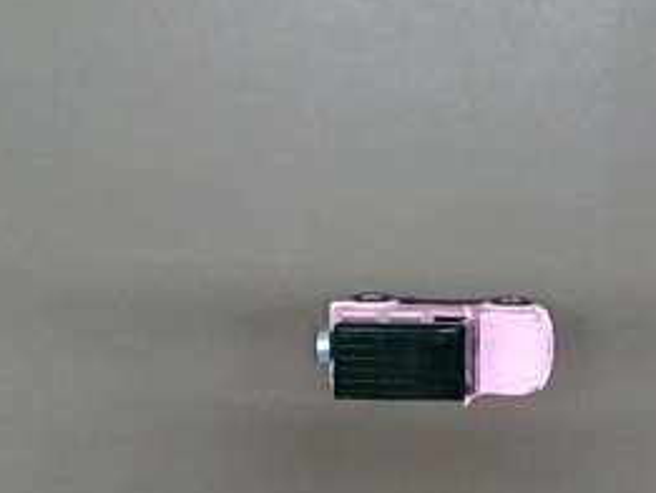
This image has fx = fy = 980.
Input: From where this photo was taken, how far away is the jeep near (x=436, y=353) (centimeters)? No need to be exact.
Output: Its depth is about 52 centimeters.
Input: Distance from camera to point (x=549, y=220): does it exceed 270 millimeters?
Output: Yep
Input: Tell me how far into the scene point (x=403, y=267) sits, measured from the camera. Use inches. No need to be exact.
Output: About 22 inches from the camera.
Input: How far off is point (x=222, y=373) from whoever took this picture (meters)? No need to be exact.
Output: Around 0.58 meters.
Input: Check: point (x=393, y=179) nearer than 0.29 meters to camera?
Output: Nope
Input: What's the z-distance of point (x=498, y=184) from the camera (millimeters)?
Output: Point (x=498, y=184) sits about 550 millimeters away.
